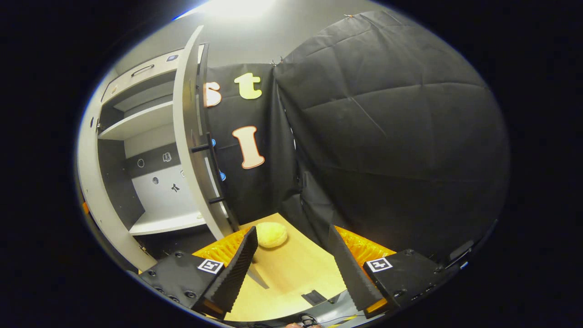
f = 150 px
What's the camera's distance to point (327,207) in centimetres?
97.8
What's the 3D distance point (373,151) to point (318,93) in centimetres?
43.6
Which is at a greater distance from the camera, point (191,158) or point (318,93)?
point (318,93)
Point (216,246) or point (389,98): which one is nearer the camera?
point (216,246)
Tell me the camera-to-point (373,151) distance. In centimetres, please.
51.2
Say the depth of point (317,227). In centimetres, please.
104.3
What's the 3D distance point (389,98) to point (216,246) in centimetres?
61.0
